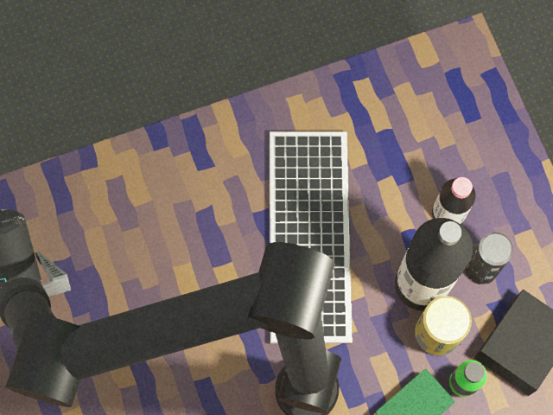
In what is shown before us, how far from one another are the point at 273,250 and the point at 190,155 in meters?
0.770

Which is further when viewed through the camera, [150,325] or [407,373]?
[407,373]

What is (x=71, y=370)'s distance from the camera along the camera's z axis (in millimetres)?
1290

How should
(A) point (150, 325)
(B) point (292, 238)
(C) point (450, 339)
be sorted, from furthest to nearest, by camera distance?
(B) point (292, 238) > (C) point (450, 339) > (A) point (150, 325)

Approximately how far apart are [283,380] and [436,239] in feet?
1.030

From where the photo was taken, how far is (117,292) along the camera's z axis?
1.936 meters

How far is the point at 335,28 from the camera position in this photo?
9.691ft

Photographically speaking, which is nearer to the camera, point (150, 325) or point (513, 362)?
point (150, 325)

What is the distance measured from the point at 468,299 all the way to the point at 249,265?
361mm

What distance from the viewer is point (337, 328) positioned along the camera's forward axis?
1.907 metres

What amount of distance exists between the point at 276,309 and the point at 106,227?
791 millimetres

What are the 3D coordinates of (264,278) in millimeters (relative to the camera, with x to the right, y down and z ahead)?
(-12, 75, 1254)

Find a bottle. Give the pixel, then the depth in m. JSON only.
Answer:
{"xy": [467, 378], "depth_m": 1.800}

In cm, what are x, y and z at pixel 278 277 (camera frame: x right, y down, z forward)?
(0.2, 7.3, 124.4)

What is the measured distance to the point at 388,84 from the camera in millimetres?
2050

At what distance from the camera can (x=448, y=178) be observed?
200.1 centimetres

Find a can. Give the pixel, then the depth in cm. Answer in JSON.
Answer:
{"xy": [442, 325], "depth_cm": 181.6}

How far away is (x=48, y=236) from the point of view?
6.439ft

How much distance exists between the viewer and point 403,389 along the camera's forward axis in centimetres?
185.7
